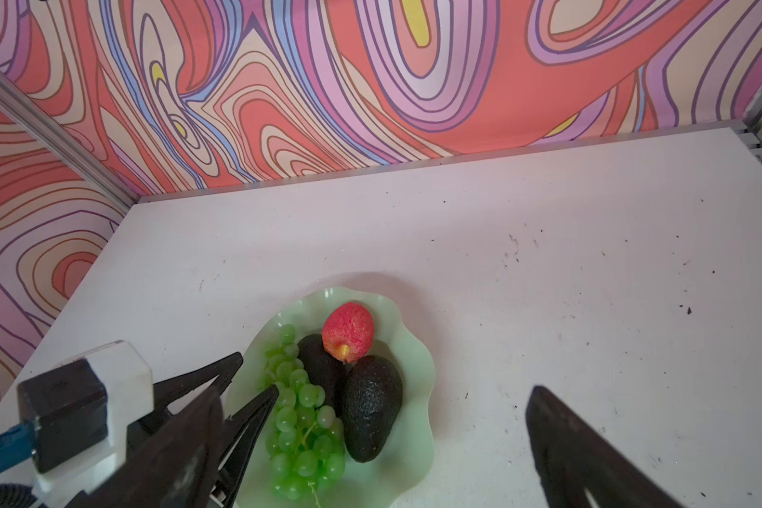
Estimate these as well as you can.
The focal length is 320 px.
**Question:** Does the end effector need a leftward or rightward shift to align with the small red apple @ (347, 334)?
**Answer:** Left

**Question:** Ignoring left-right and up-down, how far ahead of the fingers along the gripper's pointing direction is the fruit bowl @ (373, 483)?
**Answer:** 10.7 centimetres

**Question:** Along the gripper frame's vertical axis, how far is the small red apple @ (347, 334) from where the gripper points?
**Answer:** Down: 16.8 centimetres

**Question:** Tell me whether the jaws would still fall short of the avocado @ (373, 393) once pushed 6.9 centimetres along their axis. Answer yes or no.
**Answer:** Yes

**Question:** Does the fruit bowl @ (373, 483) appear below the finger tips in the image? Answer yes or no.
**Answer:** Yes

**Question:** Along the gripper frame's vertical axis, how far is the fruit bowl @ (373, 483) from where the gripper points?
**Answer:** Down: 26.1 centimetres

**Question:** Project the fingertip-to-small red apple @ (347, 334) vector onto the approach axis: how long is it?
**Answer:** 19.3 centimetres

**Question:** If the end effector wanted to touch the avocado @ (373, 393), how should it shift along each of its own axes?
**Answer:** Right: 0.6 centimetres, down: 19.7 centimetres and forward: 14.9 centimetres

